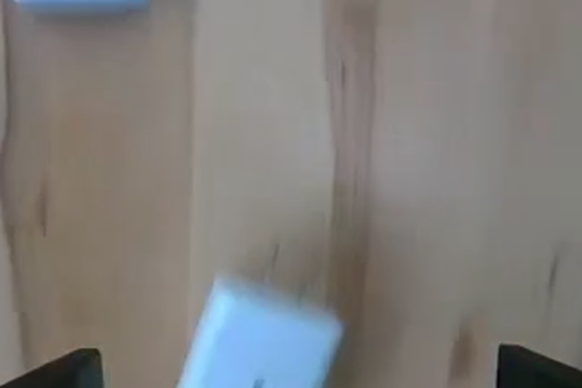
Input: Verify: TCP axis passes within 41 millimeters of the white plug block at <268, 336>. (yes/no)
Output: Yes.
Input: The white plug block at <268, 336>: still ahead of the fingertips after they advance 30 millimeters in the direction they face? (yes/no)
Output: Yes.
